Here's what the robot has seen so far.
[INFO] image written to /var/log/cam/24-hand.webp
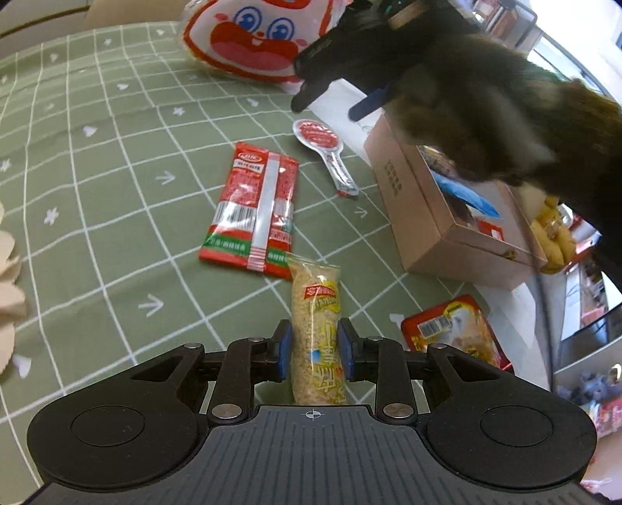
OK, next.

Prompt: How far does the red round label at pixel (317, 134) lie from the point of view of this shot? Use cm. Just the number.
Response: 30.2

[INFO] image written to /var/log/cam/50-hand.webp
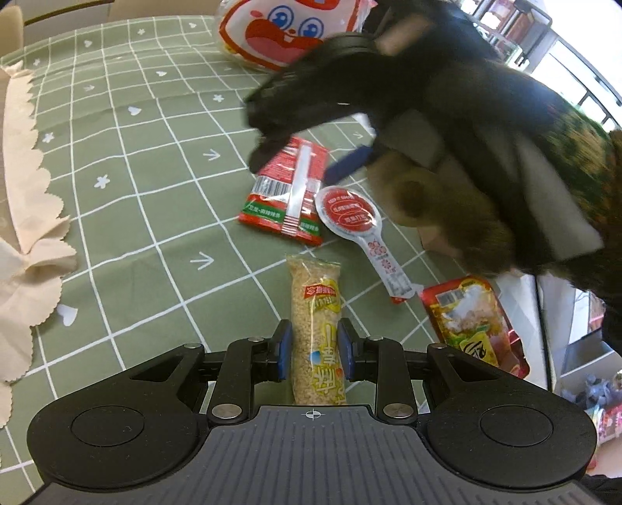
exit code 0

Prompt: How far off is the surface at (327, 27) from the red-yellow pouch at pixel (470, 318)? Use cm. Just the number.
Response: 41.5

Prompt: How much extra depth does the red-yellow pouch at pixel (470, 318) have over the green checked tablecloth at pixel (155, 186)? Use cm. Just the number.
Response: 3.5

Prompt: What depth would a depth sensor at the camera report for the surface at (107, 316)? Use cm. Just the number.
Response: 13.8

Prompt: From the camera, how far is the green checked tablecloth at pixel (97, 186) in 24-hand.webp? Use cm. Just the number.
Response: 17.6

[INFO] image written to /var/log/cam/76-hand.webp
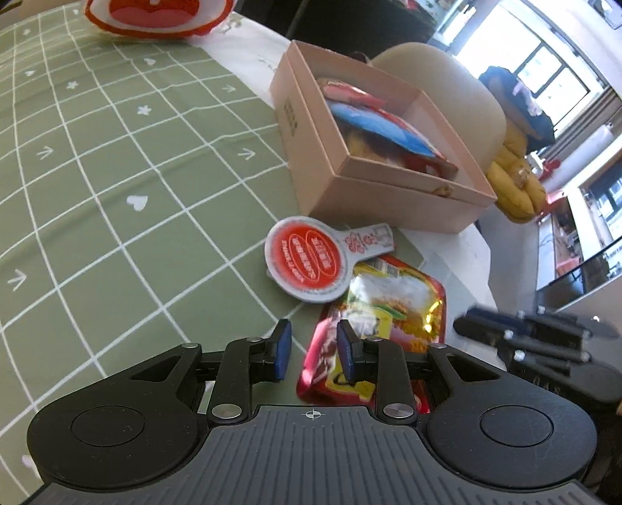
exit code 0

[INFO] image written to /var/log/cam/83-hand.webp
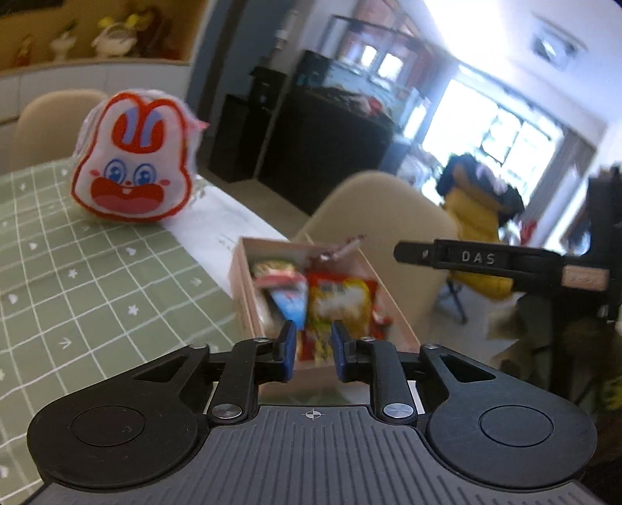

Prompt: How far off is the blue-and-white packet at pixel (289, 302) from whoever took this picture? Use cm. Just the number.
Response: 34.6

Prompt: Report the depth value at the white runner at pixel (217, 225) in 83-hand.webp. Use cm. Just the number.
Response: 48.8

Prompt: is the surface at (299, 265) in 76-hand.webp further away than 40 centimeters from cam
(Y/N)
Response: N

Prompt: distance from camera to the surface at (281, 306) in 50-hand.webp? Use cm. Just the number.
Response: 18.5

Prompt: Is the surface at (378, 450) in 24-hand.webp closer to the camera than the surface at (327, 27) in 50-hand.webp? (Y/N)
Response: Y

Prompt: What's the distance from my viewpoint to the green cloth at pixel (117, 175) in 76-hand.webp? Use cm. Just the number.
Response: 16.8

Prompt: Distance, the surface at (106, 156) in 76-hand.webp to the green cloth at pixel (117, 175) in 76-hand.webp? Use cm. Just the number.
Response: 2.4

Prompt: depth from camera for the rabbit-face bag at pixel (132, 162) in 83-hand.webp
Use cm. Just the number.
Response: 34.9

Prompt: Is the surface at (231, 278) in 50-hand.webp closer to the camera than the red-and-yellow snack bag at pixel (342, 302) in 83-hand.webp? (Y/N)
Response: Y

